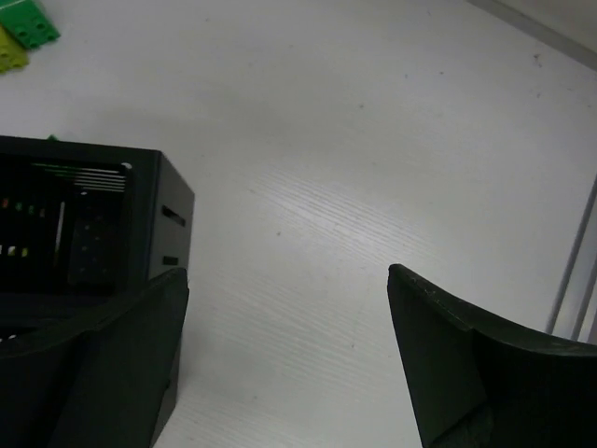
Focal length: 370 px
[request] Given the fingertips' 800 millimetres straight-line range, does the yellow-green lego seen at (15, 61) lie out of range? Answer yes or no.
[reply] no
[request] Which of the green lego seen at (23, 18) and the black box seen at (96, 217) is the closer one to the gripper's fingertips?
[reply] the black box
